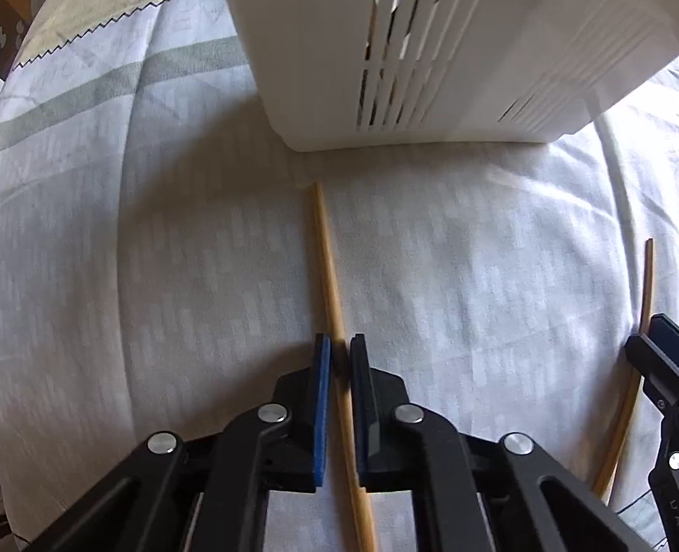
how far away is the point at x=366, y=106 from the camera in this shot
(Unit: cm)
10.1 centimetres.

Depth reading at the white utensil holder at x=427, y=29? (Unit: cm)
6.5 centimetres.

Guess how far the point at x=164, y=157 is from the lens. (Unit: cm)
13.5 centimetres.

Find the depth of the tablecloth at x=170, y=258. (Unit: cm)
13.2 centimetres.

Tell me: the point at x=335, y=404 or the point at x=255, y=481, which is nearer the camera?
The point at x=255, y=481.

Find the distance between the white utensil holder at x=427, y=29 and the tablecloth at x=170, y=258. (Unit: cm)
12.2 centimetres.

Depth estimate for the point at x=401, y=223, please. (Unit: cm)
13.4 centimetres.

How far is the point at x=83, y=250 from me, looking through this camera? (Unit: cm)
13.1 centimetres.

